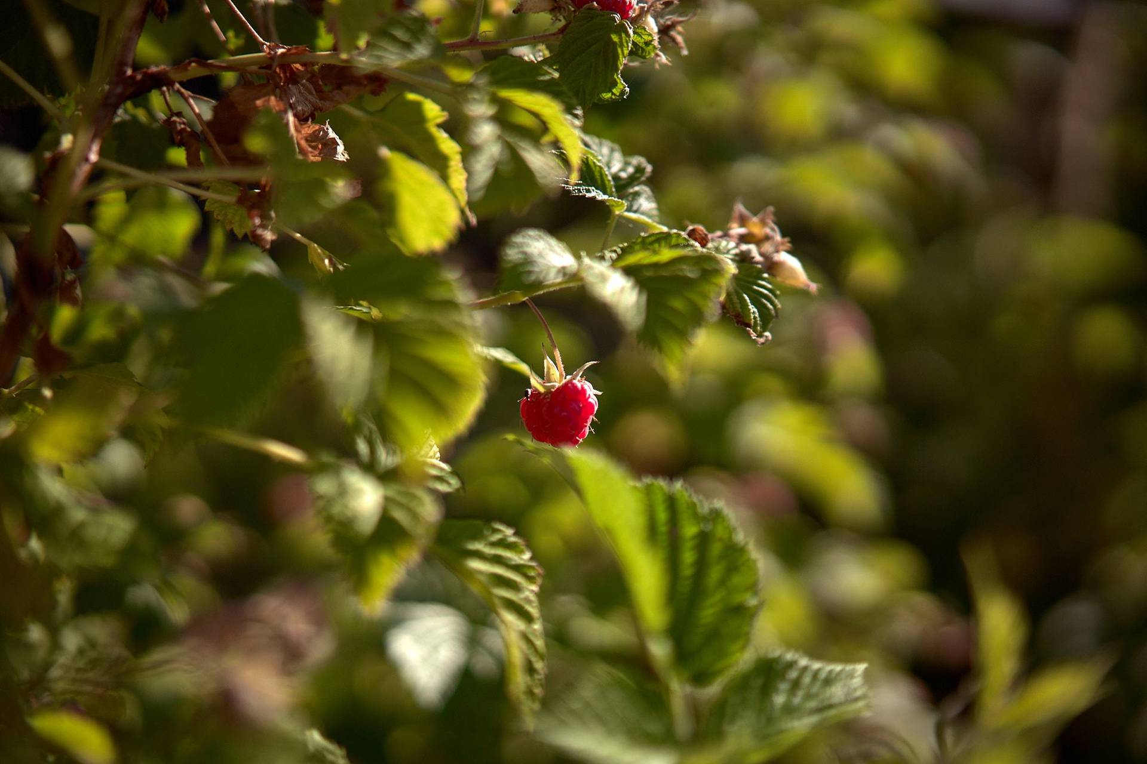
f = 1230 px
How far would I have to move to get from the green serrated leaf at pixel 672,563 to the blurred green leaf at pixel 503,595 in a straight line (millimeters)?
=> About 51 mm apart.
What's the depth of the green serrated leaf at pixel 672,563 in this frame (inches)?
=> Close to 11.3 in.
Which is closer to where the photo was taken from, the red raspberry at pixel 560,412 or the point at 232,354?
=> That's the point at 232,354.
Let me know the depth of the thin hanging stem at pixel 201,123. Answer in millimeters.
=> 252 mm from the camera.
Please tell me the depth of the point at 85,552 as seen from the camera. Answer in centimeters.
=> Its depth is about 28.0 cm.
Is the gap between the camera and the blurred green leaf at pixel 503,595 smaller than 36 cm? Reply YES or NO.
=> YES
